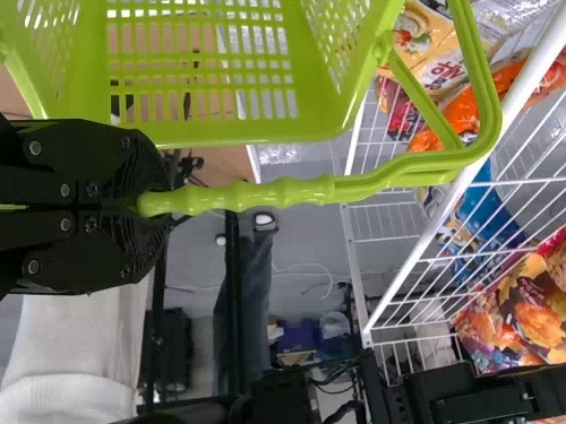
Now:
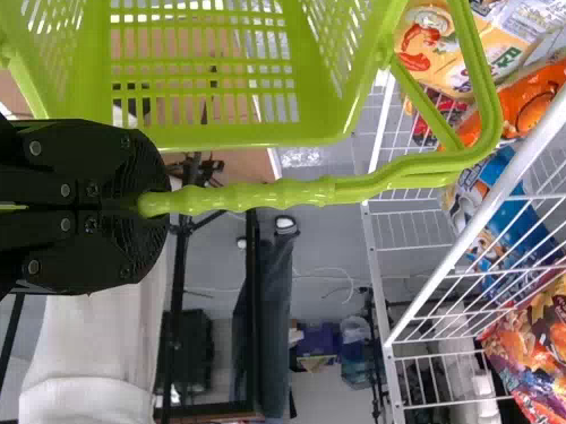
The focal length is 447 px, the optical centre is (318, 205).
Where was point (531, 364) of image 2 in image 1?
[499, 344]
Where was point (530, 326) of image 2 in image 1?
[498, 307]
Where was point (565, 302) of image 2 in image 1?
[528, 283]
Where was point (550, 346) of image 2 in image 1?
[516, 325]
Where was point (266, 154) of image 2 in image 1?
[245, 151]
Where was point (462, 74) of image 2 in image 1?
[432, 72]
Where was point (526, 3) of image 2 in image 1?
[489, 8]
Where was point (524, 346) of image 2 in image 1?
[493, 327]
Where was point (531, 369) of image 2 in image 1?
[500, 348]
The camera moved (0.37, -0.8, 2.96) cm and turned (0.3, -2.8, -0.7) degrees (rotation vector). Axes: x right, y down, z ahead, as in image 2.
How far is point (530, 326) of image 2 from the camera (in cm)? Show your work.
Same point in image 1: (498, 307)
Lens distortion: small
Corrected for the turn = (498, 307) rotated by (-0.3, 2.8, 0.7) degrees = (523, 314)
Disparity in y = 314 - 326 = -12 px
Pixels from centre = 314 - 205 = 109 px
Depth = (focal length * move down - pixels from centre * move ahead) / disparity = (447 * (-0.8) - 109 * 2.96) / (-12) = (-357.6 - 322.64) / (-12) = -680.24 / (-12) = 56.7 cm
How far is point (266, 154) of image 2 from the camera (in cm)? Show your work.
Same point in image 1: (245, 151)
Lens distortion: small
Corrected for the turn = (245, 151) rotated by (-0.3, 2.8, 0.7) degrees = (268, 153)
Disparity in x = 268 - 266 = 2 px, too small to triangulate
Depth by eye ≈ 155.5 cm
